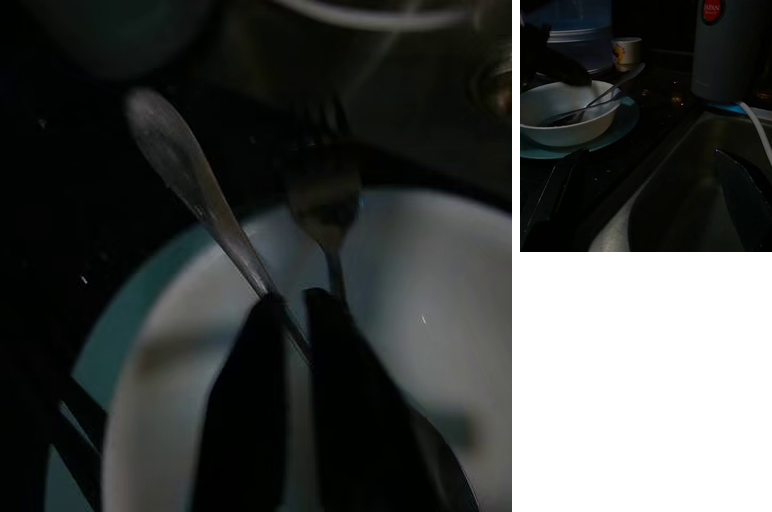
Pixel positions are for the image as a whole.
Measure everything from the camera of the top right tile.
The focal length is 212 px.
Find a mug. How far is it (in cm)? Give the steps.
Location: (625, 52)
Endpoints: (613, 55), (641, 53)
Span in the image = sqrt((641 - 613)^2 + (55 - 53)^2) = 28 px
Real span ≈ 7.6 cm
Depth = focal length * real span / span in the image = 212 * 7.6 / 28 = 57.5 cm
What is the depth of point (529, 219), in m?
0.063
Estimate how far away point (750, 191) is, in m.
0.078
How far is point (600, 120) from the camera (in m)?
0.262
